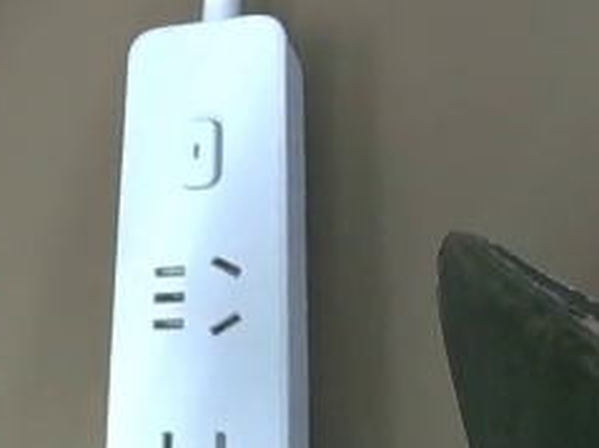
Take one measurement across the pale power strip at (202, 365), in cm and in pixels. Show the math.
True size ≈ 4.6 cm
Edge pixels: (111, 365), (307, 365)
Apparent size = 307 − 111 = 196 px
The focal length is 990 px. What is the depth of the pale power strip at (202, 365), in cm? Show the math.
Depth = focal length × true size ÷ apparent size = 990 × 4.6 ÷ 196 = 23.2 cm
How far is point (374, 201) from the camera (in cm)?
25.2
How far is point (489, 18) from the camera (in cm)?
25.7
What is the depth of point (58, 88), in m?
0.306
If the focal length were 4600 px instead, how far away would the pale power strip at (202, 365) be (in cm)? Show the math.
Depth = focal length × true size ÷ apparent size = 4600 × 4.6 ÷ 196 = 108.0 cm
